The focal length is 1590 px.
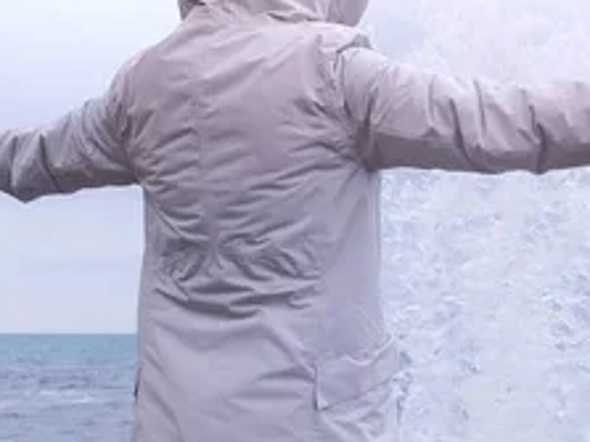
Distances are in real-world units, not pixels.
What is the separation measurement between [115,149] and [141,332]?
353 mm

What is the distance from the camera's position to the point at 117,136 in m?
2.76

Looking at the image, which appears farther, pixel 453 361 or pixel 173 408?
pixel 453 361

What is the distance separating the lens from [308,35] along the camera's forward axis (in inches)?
97.8

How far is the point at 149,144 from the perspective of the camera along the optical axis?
2.63 meters

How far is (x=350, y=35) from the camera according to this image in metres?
2.49

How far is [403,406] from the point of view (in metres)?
5.04

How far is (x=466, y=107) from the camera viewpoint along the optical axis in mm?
2316

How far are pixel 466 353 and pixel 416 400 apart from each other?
0.77 ft

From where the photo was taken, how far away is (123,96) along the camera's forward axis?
270 centimetres

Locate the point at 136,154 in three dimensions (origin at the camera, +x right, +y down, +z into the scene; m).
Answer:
(-0.26, -0.11, 2.69)

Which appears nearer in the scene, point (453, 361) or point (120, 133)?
point (120, 133)

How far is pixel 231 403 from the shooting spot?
2.43 meters

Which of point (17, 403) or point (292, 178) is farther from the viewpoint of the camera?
point (17, 403)

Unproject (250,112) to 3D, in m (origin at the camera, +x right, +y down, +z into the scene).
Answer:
(-0.07, -0.17, 2.48)

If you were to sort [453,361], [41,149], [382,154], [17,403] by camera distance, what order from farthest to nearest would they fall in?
[17,403] > [453,361] > [41,149] > [382,154]

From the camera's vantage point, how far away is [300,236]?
2.45 metres

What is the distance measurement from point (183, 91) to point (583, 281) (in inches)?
107

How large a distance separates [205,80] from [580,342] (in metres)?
2.71

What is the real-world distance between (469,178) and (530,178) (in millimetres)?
195

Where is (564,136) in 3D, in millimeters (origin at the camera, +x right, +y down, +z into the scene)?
(386, -122, 2259)

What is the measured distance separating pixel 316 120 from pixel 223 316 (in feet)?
1.12

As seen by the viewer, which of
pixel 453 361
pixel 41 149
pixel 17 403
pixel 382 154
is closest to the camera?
pixel 382 154
